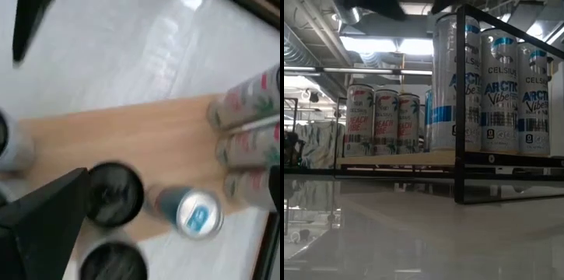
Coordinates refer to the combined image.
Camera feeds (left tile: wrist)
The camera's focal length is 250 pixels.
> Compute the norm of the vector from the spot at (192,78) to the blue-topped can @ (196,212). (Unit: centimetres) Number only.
29.4
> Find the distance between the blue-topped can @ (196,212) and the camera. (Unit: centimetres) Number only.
24.4
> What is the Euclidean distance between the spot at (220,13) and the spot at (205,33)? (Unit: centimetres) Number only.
6.4
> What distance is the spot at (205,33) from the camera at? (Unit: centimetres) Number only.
49.0
